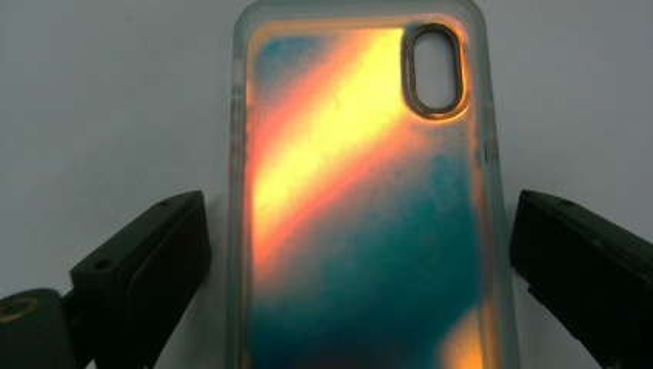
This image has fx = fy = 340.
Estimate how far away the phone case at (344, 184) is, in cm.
11.3
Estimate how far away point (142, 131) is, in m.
0.110
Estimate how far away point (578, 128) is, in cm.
10.9
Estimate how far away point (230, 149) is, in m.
0.111
